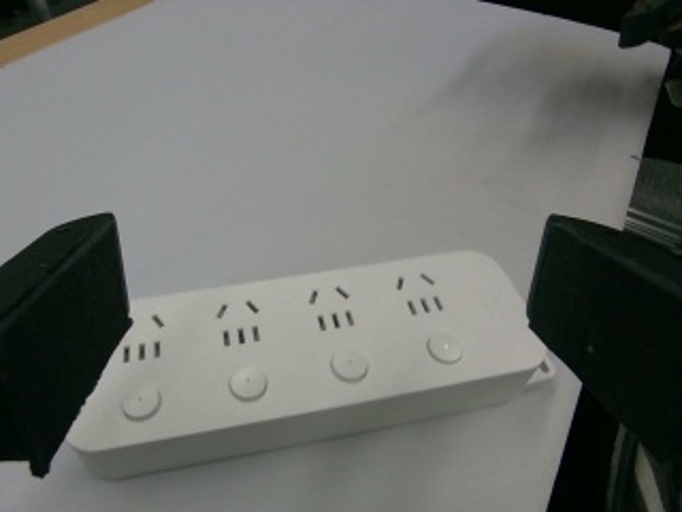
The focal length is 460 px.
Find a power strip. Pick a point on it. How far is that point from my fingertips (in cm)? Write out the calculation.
Where the fingertips would meet: at (335, 264), depth ~ 11.2 cm
Power strip: at (265, 365), depth ~ 19.3 cm
Ahead = object depth - fingertip depth = 19.3 - 11.2 = 8.1 cm
Right of the fingertips ~ -2.2 cm
Down from the fingertips ~ 4.4 cm
Total distance = sqrt(ahead**2 + right**2 + down**2) = sqrt(8.1**2 + (-2.2)**2 + 4.4**2) = 9.5 cm
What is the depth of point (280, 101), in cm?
39.0
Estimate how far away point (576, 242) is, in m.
0.08
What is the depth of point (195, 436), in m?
0.18
